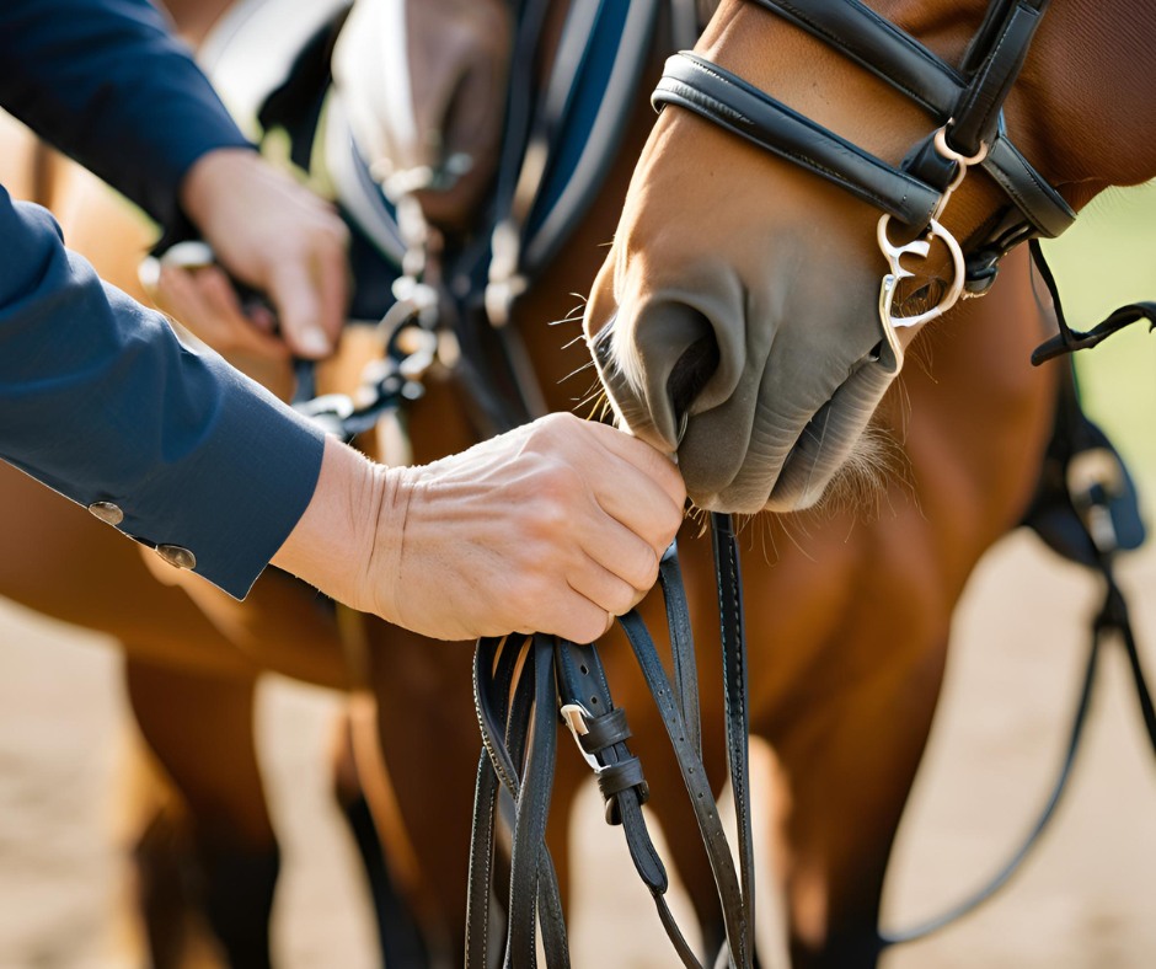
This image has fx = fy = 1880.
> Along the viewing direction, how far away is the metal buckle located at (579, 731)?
632 millimeters
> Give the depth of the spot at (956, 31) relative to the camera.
624 millimeters
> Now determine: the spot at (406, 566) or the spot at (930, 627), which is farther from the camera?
the spot at (930, 627)
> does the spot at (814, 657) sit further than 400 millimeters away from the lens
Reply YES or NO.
YES
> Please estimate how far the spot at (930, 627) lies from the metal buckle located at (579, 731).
360 millimeters
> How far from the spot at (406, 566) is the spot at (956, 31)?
256 millimeters
